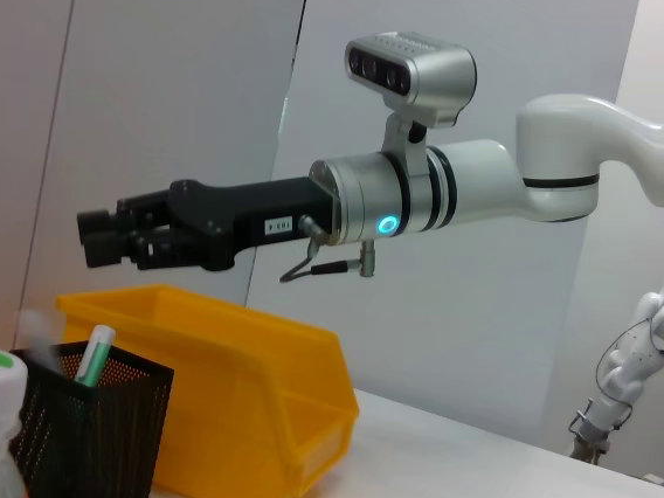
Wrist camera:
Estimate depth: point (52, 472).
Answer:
408 mm
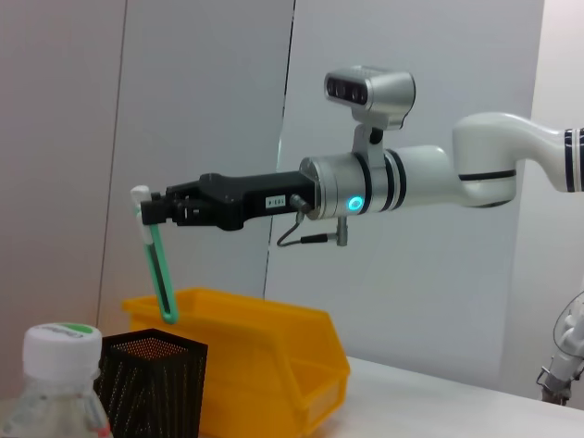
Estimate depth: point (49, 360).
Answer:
233 mm
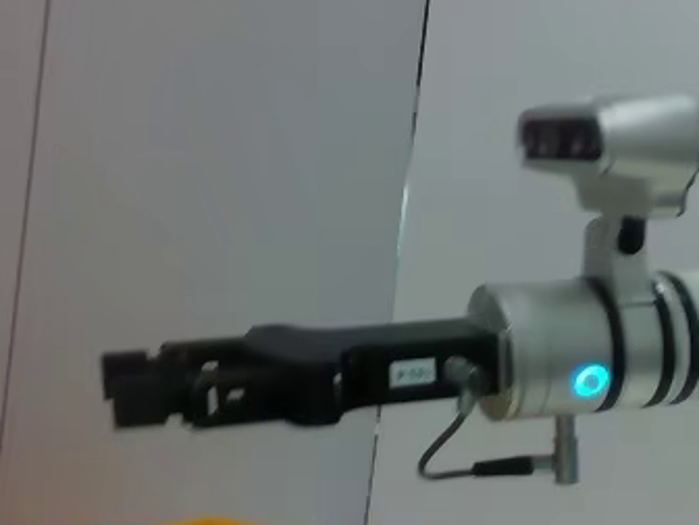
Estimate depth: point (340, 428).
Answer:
946 mm
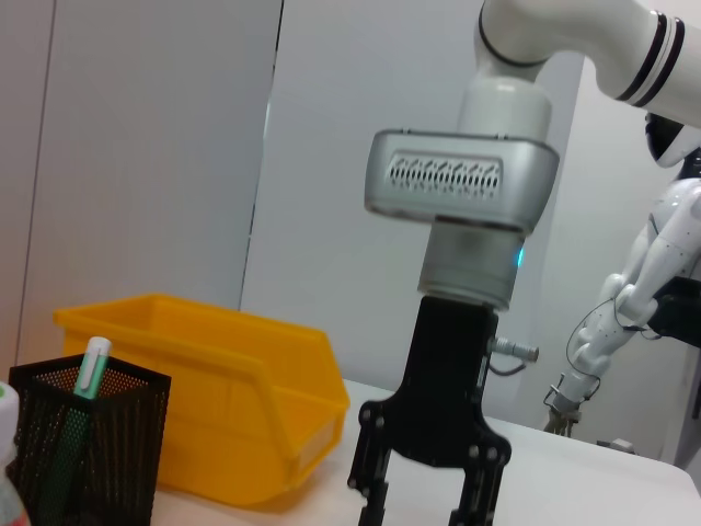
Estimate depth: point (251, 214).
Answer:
941 mm
